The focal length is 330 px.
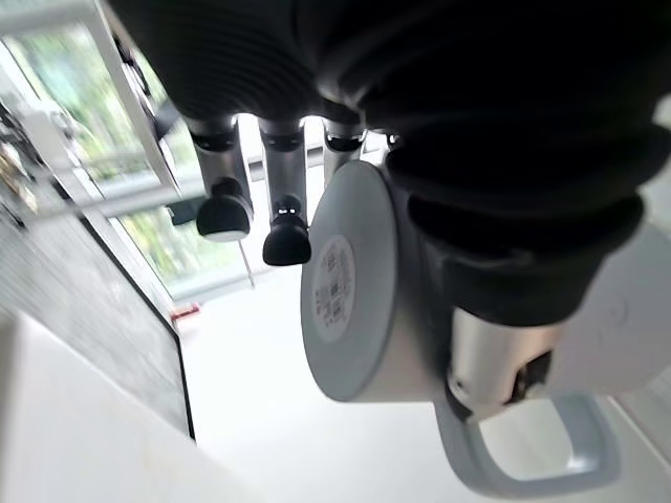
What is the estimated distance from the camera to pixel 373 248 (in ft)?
0.320

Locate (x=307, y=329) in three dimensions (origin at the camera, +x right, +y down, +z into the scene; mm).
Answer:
(-15, 26, 144)

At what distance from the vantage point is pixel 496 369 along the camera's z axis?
7.8 centimetres

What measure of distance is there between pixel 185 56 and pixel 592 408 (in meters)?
0.161

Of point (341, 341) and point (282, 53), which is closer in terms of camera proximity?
point (282, 53)

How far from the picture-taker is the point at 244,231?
0.399ft

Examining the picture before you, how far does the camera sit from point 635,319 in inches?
3.86

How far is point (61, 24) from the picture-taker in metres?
1.014

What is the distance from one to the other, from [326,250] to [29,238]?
6.084 feet

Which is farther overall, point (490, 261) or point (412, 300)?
point (412, 300)

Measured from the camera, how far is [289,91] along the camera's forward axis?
0.070 metres

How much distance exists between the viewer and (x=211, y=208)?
0.387 feet

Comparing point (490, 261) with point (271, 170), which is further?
point (271, 170)

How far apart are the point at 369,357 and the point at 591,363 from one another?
68mm

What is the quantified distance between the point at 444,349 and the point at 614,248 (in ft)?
0.163

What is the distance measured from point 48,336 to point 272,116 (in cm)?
16.7

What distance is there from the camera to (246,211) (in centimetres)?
12.2

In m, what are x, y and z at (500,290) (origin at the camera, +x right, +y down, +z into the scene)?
(0.031, 0.004, 0.064)

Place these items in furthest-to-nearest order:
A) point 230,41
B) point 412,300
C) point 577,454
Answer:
point 577,454, point 412,300, point 230,41

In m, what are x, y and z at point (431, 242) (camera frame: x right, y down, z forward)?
(0.019, -0.006, 0.069)

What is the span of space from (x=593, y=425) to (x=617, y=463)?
0.56 inches

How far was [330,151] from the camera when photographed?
0.390ft

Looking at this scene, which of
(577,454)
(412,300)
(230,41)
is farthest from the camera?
(577,454)
